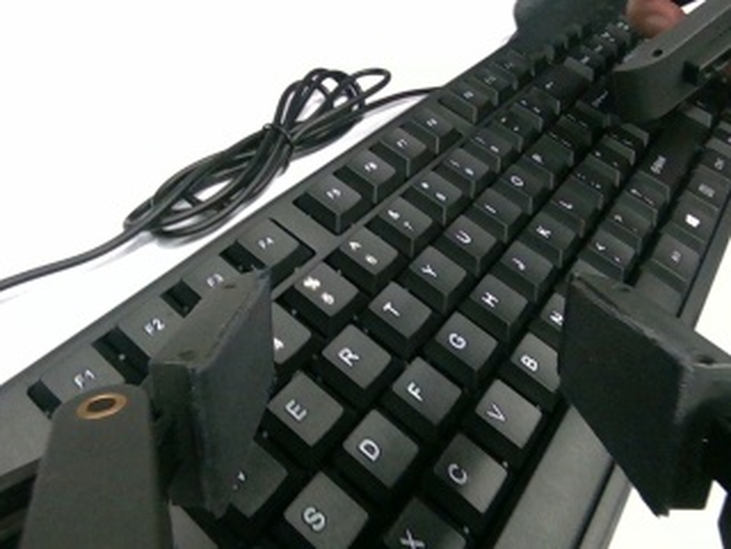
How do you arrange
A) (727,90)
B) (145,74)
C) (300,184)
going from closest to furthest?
(300,184)
(145,74)
(727,90)

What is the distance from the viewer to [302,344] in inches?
4.96

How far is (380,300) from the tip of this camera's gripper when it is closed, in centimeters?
2.6

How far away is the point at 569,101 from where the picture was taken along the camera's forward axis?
0.223m

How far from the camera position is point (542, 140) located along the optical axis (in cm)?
19.7

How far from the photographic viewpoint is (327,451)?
116 millimetres

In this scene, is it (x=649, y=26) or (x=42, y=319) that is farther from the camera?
(x=649, y=26)

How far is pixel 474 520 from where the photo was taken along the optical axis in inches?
4.29

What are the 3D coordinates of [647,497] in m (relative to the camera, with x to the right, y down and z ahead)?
(0.043, 0.034, 0.075)

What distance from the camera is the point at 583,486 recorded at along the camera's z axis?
118 mm

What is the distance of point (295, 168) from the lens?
0.197m

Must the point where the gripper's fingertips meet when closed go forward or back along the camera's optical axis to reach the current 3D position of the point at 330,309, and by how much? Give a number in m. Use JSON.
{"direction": "forward", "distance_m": 0.020}

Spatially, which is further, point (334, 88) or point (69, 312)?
point (334, 88)

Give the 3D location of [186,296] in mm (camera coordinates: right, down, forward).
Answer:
(-47, 6, 132)

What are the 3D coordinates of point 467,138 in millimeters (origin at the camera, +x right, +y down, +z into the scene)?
(40, -54, 195)

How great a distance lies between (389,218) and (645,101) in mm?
126

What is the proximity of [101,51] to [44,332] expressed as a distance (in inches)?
5.82

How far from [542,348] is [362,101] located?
136mm

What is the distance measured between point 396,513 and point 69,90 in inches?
8.09

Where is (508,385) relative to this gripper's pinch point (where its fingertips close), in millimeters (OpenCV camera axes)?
(27, 23, 21)

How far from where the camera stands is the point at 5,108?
0.193 m

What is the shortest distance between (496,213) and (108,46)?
0.632 ft

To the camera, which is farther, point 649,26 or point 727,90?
point 727,90

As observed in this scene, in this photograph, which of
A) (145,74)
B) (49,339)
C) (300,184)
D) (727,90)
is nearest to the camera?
(49,339)

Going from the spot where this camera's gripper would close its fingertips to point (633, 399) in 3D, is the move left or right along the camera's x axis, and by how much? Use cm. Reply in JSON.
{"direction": "right", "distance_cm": 3.1}

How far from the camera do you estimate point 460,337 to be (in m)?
0.135

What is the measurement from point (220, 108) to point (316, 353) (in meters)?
0.133
